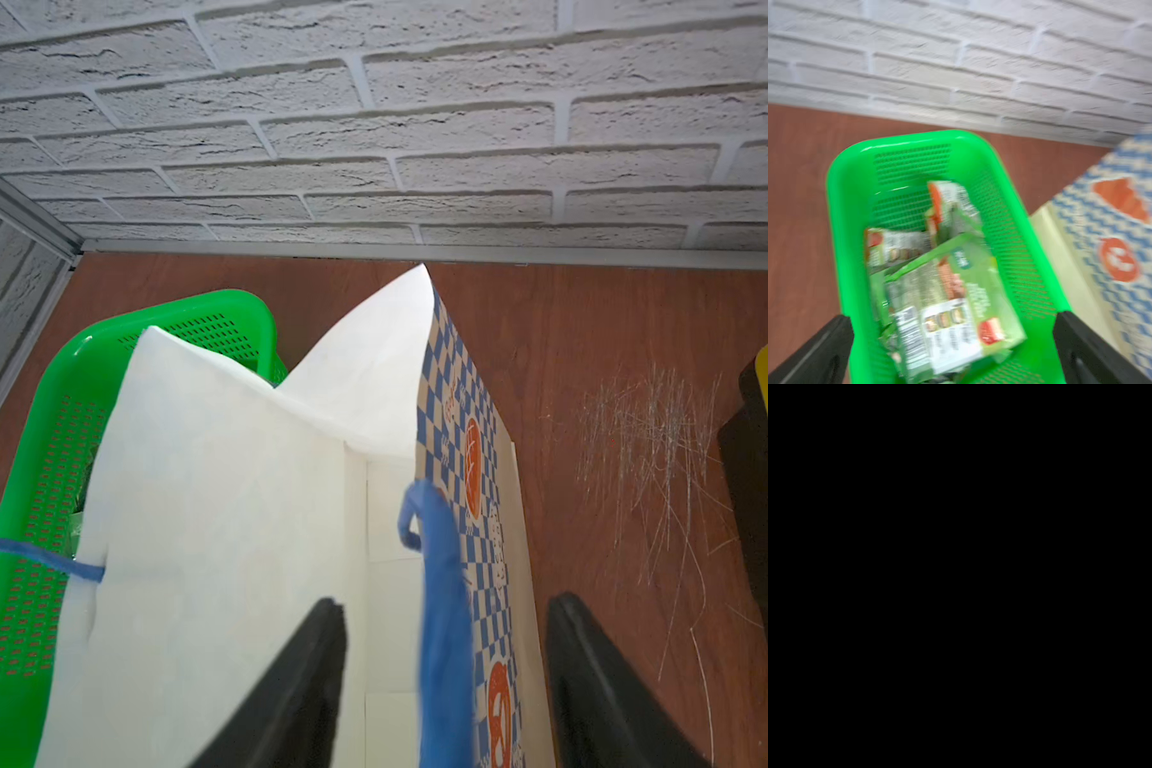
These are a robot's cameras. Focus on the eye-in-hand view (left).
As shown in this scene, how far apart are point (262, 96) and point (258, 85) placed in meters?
0.011

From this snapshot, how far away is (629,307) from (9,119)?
0.736m

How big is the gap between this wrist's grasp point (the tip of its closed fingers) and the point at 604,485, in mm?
326

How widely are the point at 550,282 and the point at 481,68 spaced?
0.203 meters

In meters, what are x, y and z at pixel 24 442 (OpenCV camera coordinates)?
(-0.342, 0.053, 0.483)

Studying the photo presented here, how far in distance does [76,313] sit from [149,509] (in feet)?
2.075

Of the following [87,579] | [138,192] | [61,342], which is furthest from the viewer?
[61,342]

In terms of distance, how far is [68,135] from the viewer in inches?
22.39

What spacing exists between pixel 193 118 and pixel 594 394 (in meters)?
0.487

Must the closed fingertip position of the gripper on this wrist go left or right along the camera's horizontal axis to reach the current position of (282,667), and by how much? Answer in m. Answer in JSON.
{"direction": "left", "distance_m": 0.033}

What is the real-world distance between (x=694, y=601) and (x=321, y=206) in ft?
1.765

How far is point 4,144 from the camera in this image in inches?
24.62

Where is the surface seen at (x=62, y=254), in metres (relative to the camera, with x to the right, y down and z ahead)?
(-0.506, -0.195, 0.787)

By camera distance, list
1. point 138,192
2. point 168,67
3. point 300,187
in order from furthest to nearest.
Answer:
point 138,192 > point 300,187 > point 168,67

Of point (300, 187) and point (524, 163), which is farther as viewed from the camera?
point (300, 187)

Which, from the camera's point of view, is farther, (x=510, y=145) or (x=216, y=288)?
(x=216, y=288)

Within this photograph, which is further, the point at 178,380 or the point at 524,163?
the point at 524,163

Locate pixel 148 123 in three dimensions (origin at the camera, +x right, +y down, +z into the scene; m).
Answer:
(-0.247, -0.263, 0.509)

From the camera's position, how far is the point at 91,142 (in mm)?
569

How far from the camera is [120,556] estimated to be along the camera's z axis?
0.203 meters

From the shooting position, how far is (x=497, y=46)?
321mm

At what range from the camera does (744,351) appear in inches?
14.05

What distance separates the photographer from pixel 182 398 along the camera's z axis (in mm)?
213

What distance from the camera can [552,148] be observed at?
1.244 feet

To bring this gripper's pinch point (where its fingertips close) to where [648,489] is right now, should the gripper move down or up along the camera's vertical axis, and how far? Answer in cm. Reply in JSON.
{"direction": "down", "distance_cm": 3.8}

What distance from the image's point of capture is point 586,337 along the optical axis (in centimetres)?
41.6

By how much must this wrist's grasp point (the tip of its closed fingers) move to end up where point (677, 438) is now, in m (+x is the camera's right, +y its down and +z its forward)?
(0.249, -0.003, 0.258)
